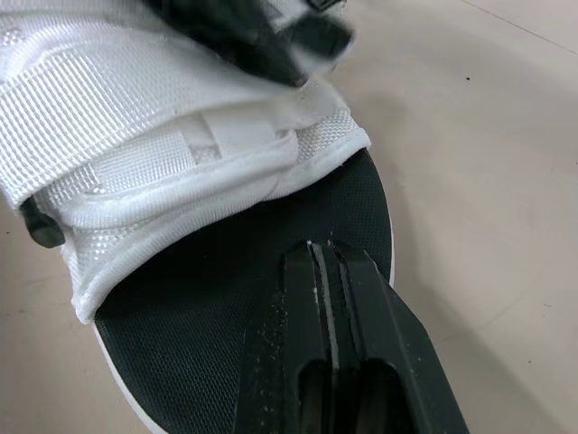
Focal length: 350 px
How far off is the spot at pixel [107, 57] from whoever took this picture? Approx. 85 mm.
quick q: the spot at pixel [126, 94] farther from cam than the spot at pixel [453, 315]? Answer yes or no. No.
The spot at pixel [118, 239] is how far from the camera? Approx. 82 mm.
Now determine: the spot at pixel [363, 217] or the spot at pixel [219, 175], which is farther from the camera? The spot at pixel [363, 217].
